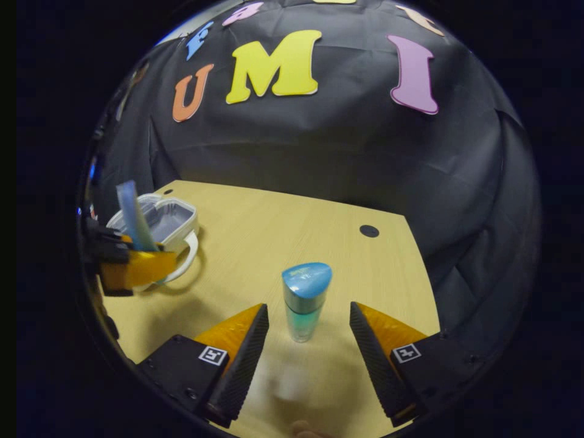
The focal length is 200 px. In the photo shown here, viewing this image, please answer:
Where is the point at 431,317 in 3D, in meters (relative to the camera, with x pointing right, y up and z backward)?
(0.267, -0.208, -0.271)

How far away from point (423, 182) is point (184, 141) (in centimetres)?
94.2

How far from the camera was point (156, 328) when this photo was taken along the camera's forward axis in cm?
23.9

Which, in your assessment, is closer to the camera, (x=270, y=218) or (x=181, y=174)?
(x=270, y=218)

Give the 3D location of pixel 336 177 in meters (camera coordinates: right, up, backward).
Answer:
(0.145, 0.158, -0.634)

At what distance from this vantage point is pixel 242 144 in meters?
0.667

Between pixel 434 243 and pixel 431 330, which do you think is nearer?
pixel 431 330

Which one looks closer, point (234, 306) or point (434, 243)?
point (234, 306)

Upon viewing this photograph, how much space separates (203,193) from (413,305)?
780 mm

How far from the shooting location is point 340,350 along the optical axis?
0.769 ft

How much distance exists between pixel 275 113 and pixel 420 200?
57.8 cm

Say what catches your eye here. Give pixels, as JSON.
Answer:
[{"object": "bottle", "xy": [303, 298]}]

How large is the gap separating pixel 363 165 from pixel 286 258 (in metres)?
0.402

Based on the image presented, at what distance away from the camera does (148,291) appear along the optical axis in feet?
1.018

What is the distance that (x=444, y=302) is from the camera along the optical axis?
0.729m

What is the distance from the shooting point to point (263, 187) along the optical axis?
2.465ft

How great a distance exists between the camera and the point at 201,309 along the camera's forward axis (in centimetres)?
29.6

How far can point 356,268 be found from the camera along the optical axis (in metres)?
0.400
